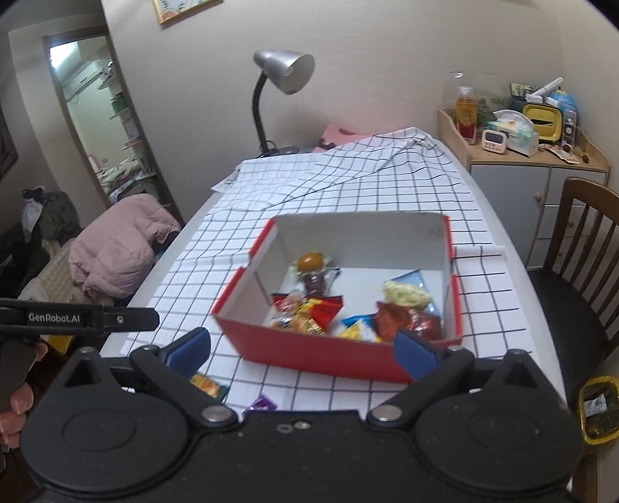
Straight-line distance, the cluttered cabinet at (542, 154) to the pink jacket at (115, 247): 1.55 metres.
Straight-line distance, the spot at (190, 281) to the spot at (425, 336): 0.46 metres.
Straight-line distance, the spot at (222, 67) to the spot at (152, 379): 1.16 metres.
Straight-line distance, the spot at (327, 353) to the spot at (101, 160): 4.70 metres.
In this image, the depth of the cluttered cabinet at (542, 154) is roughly 0.63 metres.
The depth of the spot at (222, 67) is 0.89 metres.
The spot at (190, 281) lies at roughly 0.57 metres from the camera.
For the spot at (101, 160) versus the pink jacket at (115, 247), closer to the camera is the pink jacket at (115, 247).
